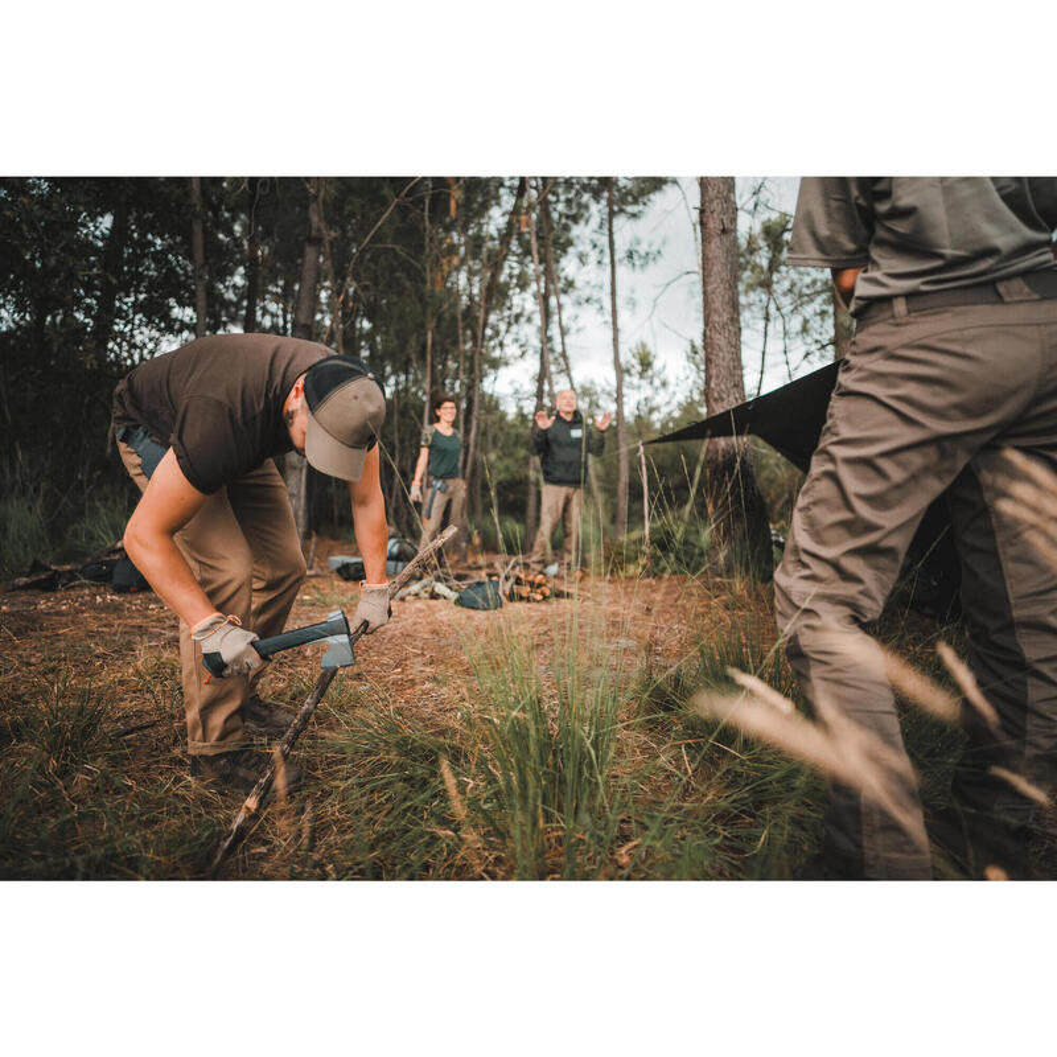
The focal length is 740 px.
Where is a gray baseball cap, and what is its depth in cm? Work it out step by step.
Location: (342, 415)
Edge pixels: (340, 477), (345, 356)
Span in pixels = √((345 − 340)² + (477 − 356)²) = 121 px
Actual span ≈ 26.9 cm
Distance from the camera = focal length × actual span ÷ span in pixels = 740 × 26.9 ÷ 121 = 164.5 cm
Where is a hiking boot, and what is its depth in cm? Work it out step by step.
Location: (238, 770)
Edge pixels: (190, 768), (300, 774)
Span in pixels = √((300 − 190)² + (774 − 768)²) = 110 px
Actual span ≈ 26.9 cm
Distance from the camera = focal length × actual span ÷ span in pixels = 740 × 26.9 ÷ 110 = 181.0 cm
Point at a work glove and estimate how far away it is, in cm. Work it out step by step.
Location: (226, 646)
Edge pixels: (200, 621), (253, 670)
Span in pixels = √((253 − 200)² + (670 − 621)²) = 72 px
Actual span ≈ 15.5 cm
Distance from the camera = focal length × actual span ÷ span in pixels = 740 × 15.5 ÷ 72 = 159.3 cm
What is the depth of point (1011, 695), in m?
1.418
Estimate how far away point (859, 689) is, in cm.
124.6
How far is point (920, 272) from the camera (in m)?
1.285
